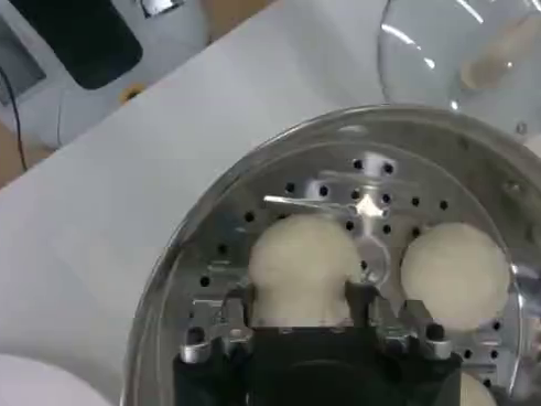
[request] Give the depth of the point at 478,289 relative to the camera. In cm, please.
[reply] approx. 22.1cm
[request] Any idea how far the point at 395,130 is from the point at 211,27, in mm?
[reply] approx. 848mm
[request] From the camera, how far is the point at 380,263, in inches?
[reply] approx. 10.4in
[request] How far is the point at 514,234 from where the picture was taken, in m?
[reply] approx. 0.259m
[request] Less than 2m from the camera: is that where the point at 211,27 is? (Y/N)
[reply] Y
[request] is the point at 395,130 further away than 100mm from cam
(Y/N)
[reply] Y
